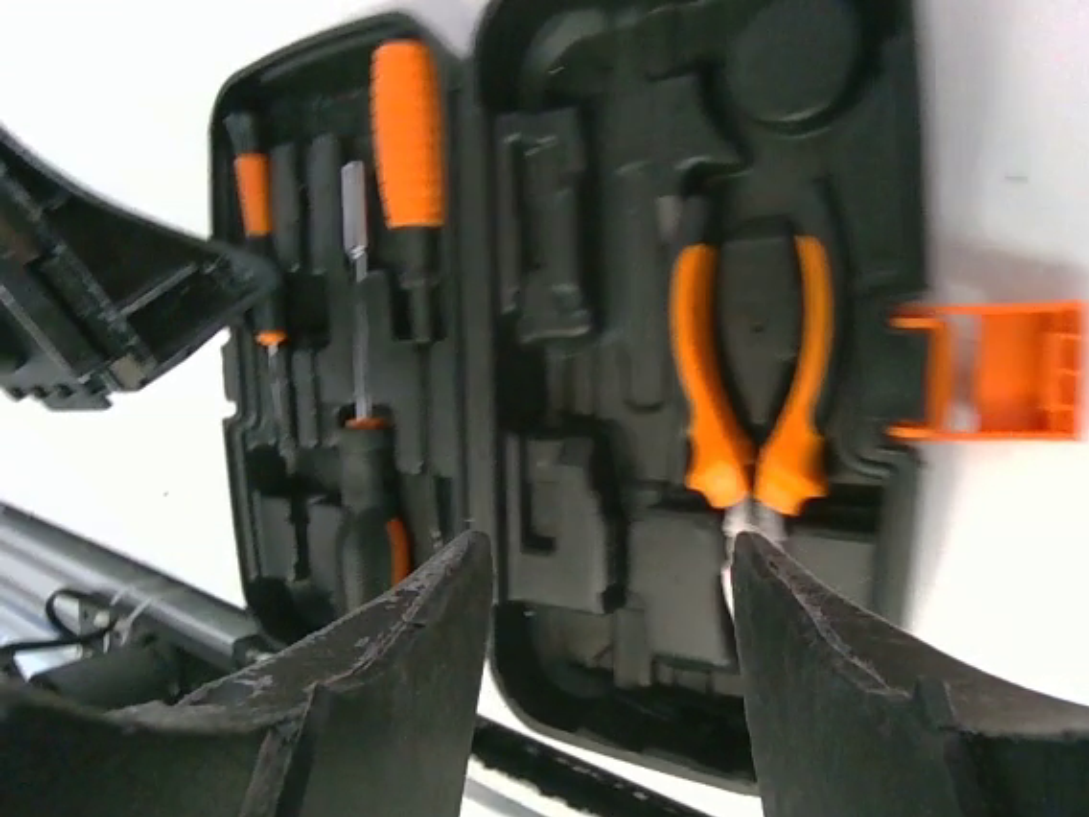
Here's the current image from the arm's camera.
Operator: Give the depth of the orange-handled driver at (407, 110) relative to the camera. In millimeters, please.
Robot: 265mm
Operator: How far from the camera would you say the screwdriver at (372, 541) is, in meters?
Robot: 0.305m
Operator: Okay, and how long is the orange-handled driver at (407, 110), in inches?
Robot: 4.2in
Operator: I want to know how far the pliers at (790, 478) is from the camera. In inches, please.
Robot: 8.4in
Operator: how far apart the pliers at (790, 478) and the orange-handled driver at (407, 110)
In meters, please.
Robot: 0.187m
